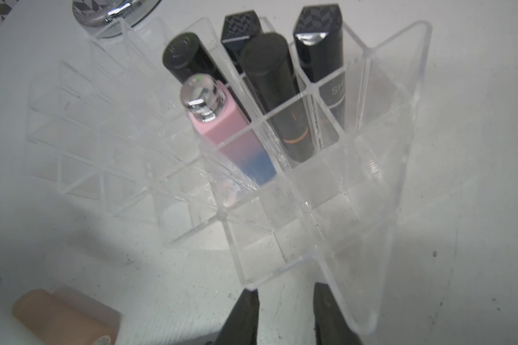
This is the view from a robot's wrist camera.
[request] lateral/vertical alignment correction for the pink-to-blue lipstick @ 232,138
[A] right by 2.3 centimetres, then up by 5.8 centimetres
[B] left by 2.3 centimetres, then up by 5.8 centimetres
[C] right by 2.3 centimetres, then down by 5.8 centimetres
[D] left by 2.3 centimetres, then down by 5.8 centimetres
[reply] [B]
[request] What depth does the camera see the pink-to-blue lipstick @ 232,138 at?
[A] 3.0 centimetres
[B] 9.6 centimetres
[C] 5.4 centimetres
[D] 1.7 centimetres
[reply] [B]
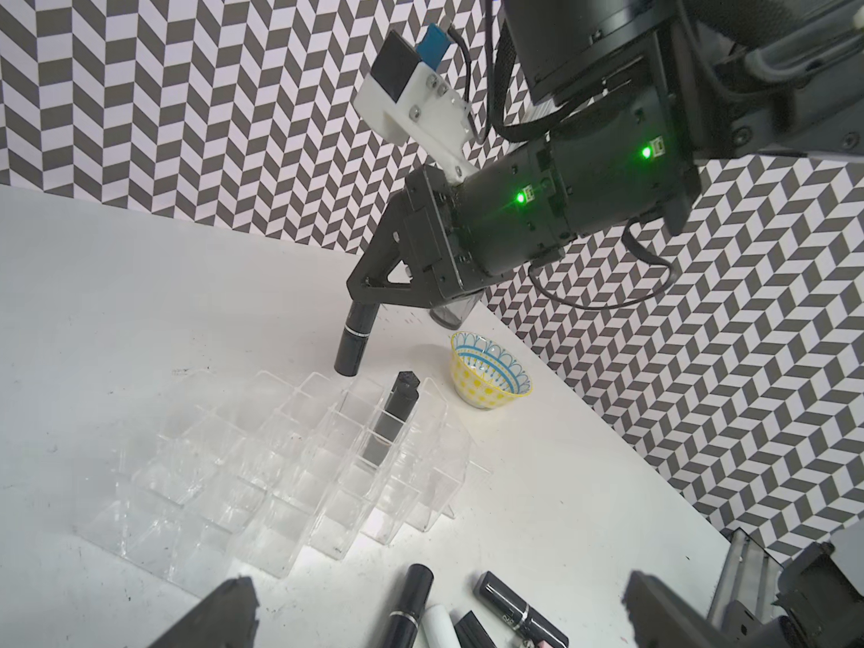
[request] What depth does the camera see the tilted black lipstick @ 350,345 at?
[A] 31.3 centimetres
[B] 59.3 centimetres
[C] 8.8 centimetres
[D] 16.6 centimetres
[reply] [A]
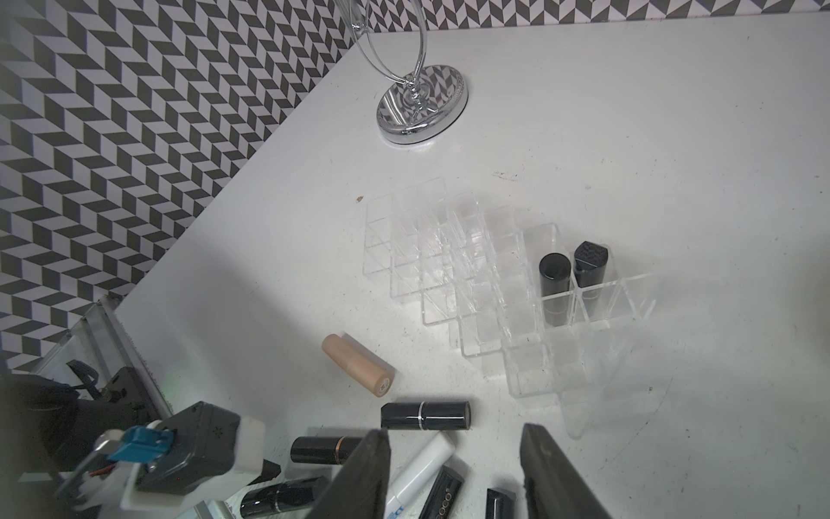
[request] What depth does the camera see the organizer @ 450,270 at?
[A] 30.6 centimetres
[B] 17.2 centimetres
[reply] [A]
